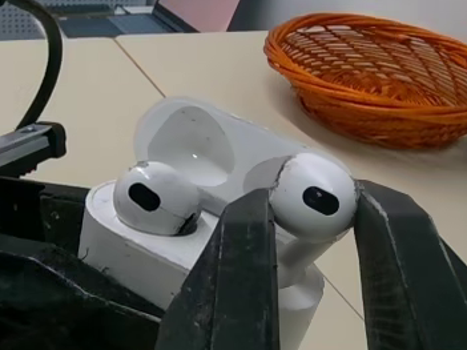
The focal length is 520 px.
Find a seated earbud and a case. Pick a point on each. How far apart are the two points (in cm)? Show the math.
Seated earbud: at (156, 196), depth ≈ 11.5 cm
Case: at (139, 257), depth ≈ 11.1 cm
Difference in the image plane ≈ 1.3 cm
Depth difference = 11.5 - 11.1 = 0.4 cm
Straight-line distance = sqrt(difference in the image plane^2 + depth difference^2) = sqrt(1.3^2 + 0.4^2) = 1.4 cm
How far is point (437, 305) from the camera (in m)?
0.064
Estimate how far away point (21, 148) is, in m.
0.171
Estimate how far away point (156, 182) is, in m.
0.116
